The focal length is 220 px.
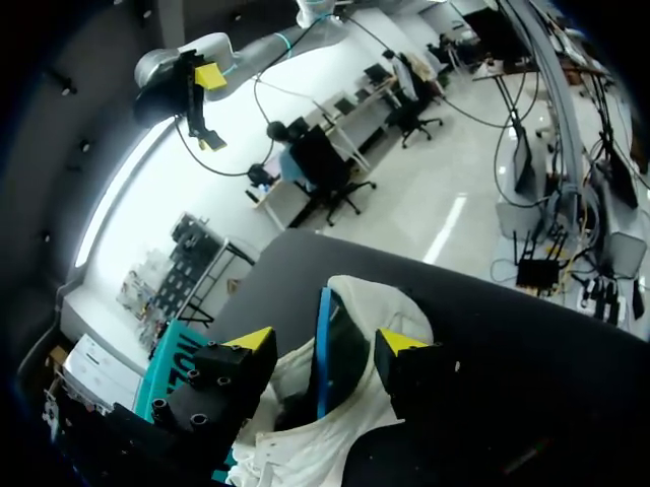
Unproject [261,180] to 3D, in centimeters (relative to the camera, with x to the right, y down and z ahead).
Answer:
(-83.8, -90.2, 261.7)

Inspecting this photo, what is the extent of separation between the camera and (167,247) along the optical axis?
2.357m

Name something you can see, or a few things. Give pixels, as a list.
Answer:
- insole (323, 350)

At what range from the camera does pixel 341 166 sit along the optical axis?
2121 mm

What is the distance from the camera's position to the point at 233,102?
2342 millimetres

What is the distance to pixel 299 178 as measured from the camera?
210.0 cm

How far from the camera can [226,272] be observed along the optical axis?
2.816m

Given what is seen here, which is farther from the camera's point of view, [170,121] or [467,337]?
[170,121]

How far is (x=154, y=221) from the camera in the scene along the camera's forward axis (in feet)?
7.264

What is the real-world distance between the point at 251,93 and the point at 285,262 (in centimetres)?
313.3

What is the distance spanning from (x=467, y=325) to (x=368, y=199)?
2156mm

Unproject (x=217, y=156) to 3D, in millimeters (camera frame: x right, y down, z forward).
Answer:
(-1463, -1255, 2456)

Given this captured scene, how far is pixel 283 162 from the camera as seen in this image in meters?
1.989

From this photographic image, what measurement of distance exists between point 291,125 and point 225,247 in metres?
1.527

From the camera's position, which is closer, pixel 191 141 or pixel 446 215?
pixel 446 215

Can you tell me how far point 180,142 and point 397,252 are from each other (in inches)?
117.35

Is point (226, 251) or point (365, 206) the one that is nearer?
point (365, 206)

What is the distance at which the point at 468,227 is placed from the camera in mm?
1072
